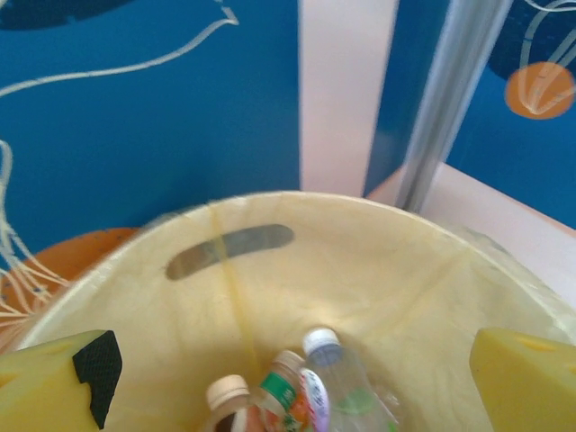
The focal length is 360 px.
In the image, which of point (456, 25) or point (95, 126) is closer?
point (95, 126)

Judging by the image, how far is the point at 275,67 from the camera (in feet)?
0.704

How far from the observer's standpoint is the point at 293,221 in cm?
23.0

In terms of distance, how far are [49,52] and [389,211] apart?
0.580 ft

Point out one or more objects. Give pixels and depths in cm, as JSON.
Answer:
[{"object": "bin", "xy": [270, 270], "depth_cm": 26.3}]

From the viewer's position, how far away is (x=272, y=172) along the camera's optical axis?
271mm

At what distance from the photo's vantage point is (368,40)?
270 mm

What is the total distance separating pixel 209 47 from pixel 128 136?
0.195ft

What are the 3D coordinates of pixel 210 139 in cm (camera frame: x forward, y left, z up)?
(20.8, 4.6, 4.4)

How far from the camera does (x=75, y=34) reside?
0.132 metres

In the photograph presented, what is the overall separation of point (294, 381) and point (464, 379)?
15.5cm

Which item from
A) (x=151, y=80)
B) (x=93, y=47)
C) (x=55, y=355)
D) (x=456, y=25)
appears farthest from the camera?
(x=456, y=25)

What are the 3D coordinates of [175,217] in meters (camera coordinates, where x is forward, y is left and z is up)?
(0.205, 0.065, -0.001)

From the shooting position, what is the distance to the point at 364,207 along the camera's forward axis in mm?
213

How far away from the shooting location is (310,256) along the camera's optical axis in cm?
25.4

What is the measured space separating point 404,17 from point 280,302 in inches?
10.14

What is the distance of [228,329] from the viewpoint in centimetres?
29.3

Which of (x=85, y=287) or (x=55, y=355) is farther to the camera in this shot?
(x=85, y=287)
